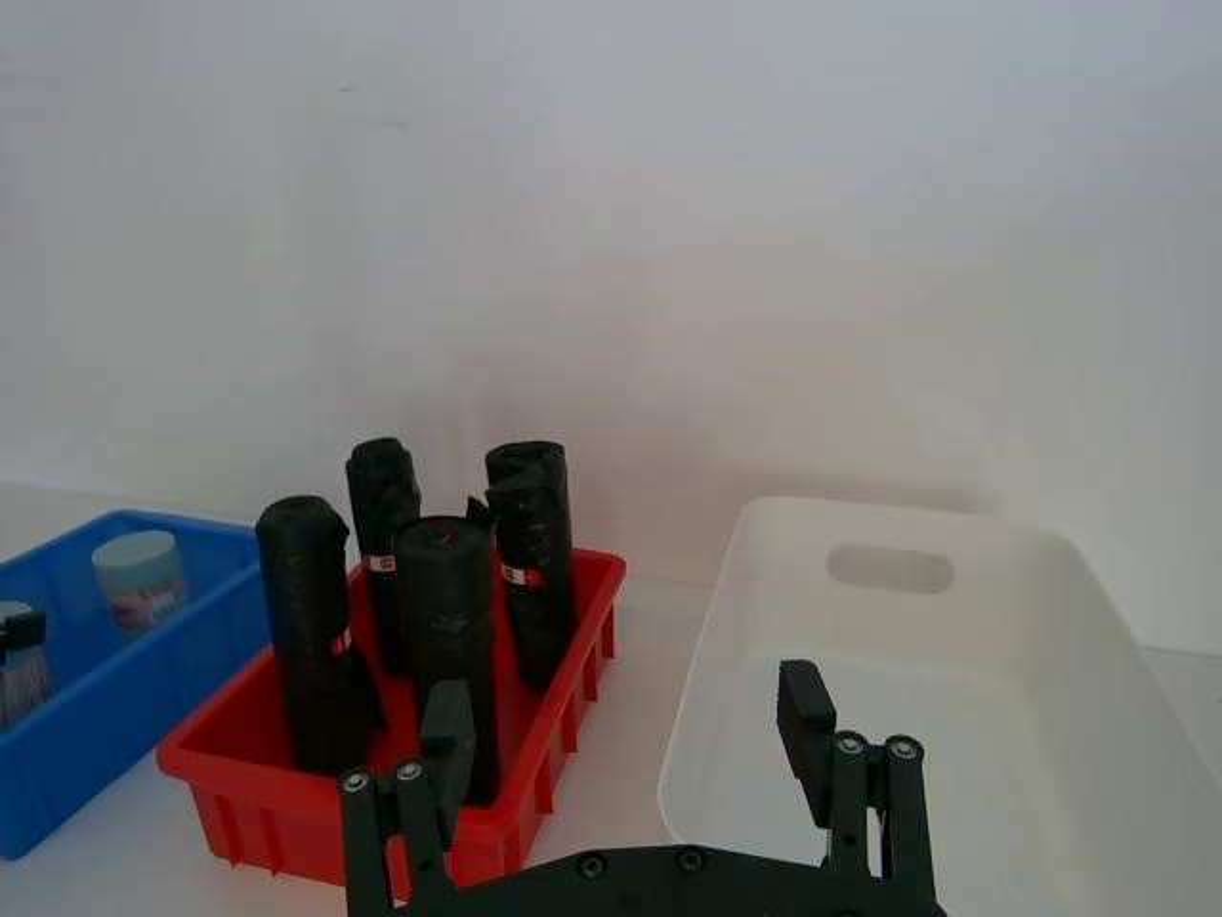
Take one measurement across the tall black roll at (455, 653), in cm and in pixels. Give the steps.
Actual span ≈ 3.6 cm
Opposite edges: (413, 655), (491, 652)
Span in pixels = sqrt((491 - 413)^2 + (655 - 652)^2) = 78 px
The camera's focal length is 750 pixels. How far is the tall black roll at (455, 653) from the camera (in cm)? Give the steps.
Depth = focal length * actual span / span in pixels = 750 * 3.6 / 78 = 34.6 cm
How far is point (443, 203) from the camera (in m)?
0.559
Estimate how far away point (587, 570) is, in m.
0.520
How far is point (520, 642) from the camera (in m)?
0.473
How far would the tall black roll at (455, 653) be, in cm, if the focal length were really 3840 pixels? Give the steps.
Depth = focal length * actual span / span in pixels = 3840 * 3.6 / 78 = 177.2 cm
